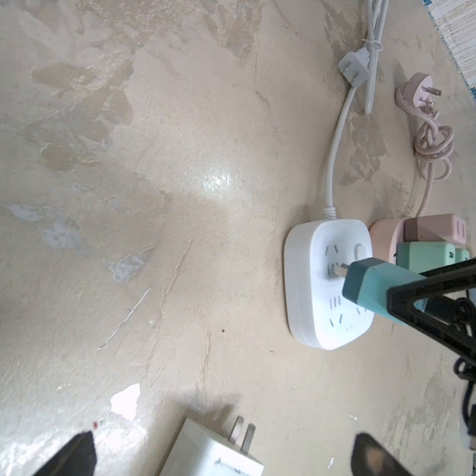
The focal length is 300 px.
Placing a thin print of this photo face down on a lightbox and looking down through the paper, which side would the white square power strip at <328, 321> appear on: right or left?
left
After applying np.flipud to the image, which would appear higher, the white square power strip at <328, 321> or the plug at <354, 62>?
the white square power strip
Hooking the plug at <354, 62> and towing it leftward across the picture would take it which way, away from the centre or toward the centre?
toward the centre
